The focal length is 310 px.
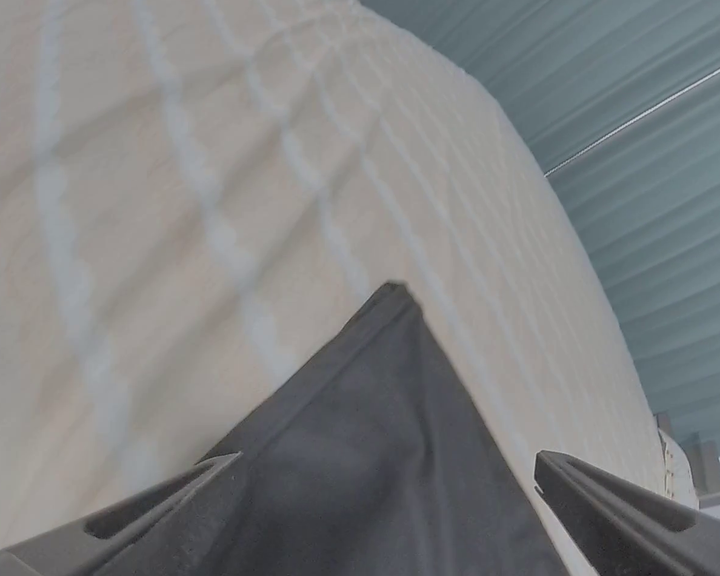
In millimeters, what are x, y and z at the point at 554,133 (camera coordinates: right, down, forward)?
(865, -716, 1192)

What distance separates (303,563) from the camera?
110mm

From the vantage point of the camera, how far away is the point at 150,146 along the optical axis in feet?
0.498

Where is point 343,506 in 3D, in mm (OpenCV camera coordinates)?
(-10, 105, 133)

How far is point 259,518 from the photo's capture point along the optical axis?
11.0cm

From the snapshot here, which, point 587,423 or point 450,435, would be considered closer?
point 450,435

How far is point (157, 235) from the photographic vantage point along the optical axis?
13.9 centimetres

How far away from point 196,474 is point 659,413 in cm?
196.4

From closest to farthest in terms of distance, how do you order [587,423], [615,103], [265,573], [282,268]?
[265,573] < [282,268] < [587,423] < [615,103]

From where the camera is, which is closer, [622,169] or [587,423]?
[587,423]

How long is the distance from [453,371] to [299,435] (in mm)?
126

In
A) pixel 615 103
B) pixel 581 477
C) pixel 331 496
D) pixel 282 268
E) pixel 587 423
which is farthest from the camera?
pixel 615 103

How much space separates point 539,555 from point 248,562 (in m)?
0.249

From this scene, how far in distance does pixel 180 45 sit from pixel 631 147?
5.112ft

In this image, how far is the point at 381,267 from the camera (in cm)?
23.0

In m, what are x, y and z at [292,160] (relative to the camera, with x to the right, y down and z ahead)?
(-0.049, -0.090, 0.215)

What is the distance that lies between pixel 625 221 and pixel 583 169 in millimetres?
295

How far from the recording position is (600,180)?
3.649 ft

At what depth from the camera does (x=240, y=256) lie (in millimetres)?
162

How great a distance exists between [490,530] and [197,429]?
0.202 meters

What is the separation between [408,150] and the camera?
1.131 ft

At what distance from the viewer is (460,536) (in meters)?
0.159

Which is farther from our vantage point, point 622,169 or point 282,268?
point 622,169
